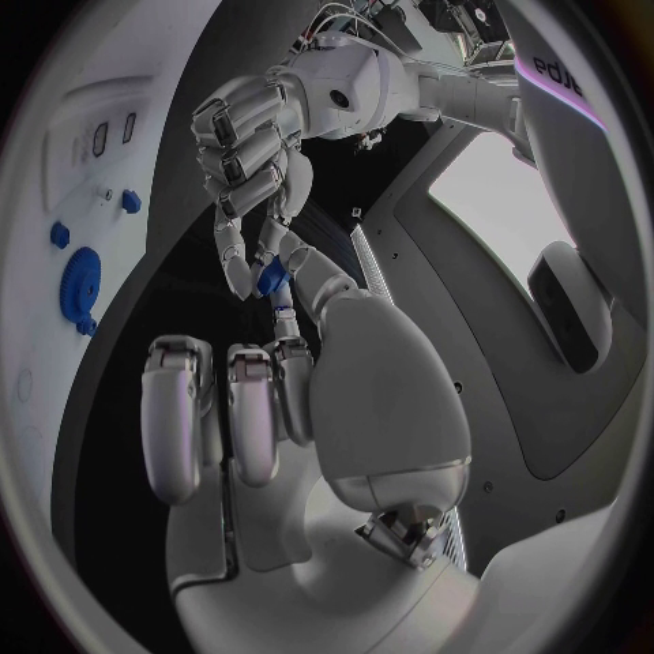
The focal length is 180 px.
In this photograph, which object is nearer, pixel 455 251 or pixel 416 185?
pixel 455 251

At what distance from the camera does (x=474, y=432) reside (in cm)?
93.1

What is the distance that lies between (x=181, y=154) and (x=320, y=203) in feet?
8.684

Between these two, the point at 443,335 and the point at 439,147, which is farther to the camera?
the point at 439,147

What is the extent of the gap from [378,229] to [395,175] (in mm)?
824

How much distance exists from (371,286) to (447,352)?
3.595 feet

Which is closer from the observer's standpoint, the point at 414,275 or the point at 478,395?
the point at 478,395

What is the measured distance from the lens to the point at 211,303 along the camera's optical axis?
644 mm

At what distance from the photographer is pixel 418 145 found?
1934 millimetres

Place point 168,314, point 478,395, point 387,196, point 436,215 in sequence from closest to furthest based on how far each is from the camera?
point 168,314, point 478,395, point 436,215, point 387,196

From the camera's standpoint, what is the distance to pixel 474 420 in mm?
955

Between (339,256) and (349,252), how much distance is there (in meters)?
0.421

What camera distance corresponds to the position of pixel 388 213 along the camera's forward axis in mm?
2239

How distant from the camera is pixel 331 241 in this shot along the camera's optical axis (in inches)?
83.47

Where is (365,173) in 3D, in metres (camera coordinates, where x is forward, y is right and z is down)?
(2.252, 0.632, -1.769)

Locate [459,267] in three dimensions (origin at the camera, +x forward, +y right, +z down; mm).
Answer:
(1298, 1200, -409)

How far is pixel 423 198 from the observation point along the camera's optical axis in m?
1.792

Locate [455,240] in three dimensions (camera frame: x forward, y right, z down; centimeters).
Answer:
(136.7, 124.6, -64.2)

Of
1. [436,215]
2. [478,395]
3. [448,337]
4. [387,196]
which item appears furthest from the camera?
[387,196]

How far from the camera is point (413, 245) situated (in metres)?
1.780

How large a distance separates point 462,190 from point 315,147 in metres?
1.799

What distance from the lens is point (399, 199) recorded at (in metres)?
2.119

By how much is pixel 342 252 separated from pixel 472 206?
5.042 feet
